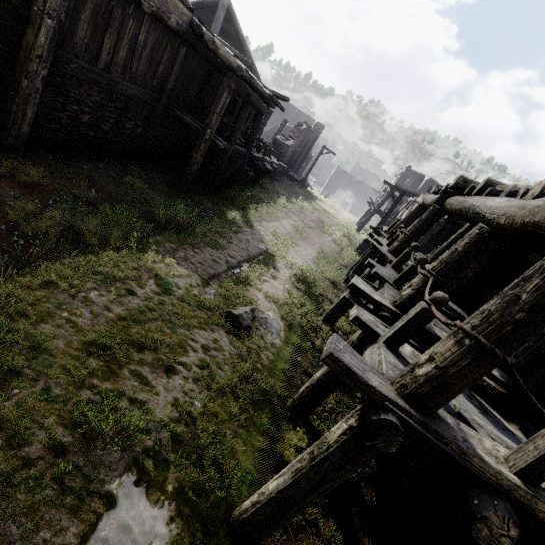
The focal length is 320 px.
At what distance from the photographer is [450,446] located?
100 inches

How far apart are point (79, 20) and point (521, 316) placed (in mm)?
10942

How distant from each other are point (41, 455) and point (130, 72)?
10873mm

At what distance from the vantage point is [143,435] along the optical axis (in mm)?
3700

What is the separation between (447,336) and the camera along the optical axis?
109 inches

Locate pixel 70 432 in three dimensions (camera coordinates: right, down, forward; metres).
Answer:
(-2.23, 1.78, 3.67)

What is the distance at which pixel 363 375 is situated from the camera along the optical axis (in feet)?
8.97

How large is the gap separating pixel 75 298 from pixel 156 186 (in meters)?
7.27

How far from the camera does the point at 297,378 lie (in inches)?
269

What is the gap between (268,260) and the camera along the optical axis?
10.8 m

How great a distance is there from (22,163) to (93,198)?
163 cm

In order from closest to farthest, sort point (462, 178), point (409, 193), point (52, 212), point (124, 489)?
point (124, 489) → point (52, 212) → point (462, 178) → point (409, 193)

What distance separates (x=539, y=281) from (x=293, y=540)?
4282 mm

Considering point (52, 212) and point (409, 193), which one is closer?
point (52, 212)

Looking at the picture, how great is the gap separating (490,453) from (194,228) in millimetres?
8909

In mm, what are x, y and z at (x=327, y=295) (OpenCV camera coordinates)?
(2127, 883, 12109)

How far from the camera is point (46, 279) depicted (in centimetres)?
536

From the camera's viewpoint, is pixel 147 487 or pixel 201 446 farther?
pixel 201 446

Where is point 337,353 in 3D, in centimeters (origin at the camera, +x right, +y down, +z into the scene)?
(58, 72, 280)

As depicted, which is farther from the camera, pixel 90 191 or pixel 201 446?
pixel 90 191

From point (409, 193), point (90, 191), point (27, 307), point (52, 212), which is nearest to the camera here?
point (27, 307)

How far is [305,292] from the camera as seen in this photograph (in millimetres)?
10767

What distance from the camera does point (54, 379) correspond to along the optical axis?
4.08 metres
